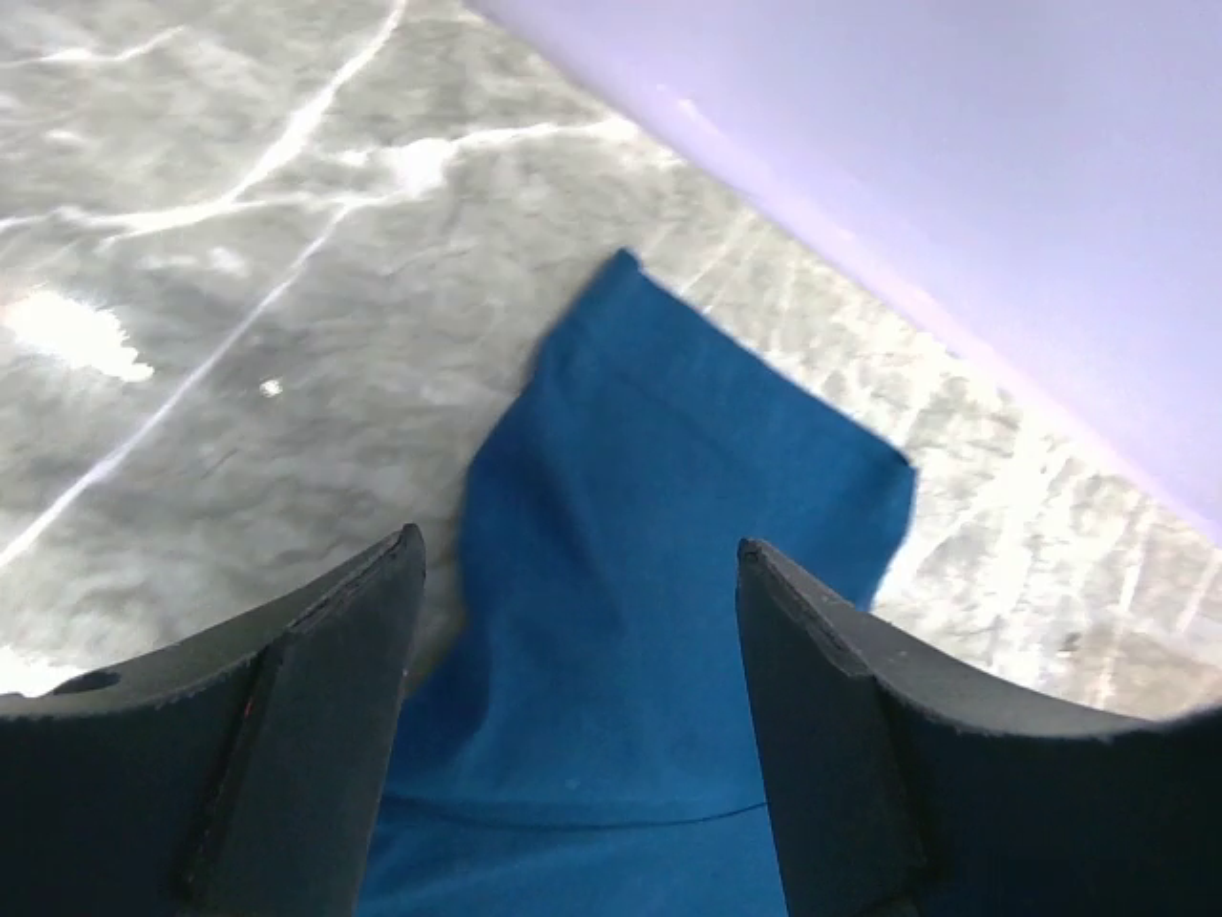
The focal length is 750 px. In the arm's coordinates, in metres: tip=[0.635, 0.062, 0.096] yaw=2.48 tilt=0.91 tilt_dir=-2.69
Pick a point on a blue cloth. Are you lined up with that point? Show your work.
Blue cloth: pixel (575, 768)
Spot straight below the gripper: (463, 504)
Offset right in the picture ~ 0.032 m
Offset up in the picture ~ -0.082 m
Picture right, in the arm's axes = (cos(yaw), sin(yaw)) = (cos(2.48), sin(2.48)) = (-0.789, 0.614)
Picture up, in the arm's axes = (-sin(yaw), cos(yaw)) = (-0.614, -0.789)
Move = offset right * picture right + offset up * picture up = 0.032 * (-0.789, 0.614) + (-0.082) * (-0.614, -0.789) = (0.025, 0.084) m
Goal = tip + move = (0.635, 0.062) + (0.025, 0.084) = (0.660, 0.146) m
Distance to move = sqrt(0.025**2 + 0.084**2) = 0.088 m
Lined up (within 0.02 m)? 0.088 >= 0.02, so no
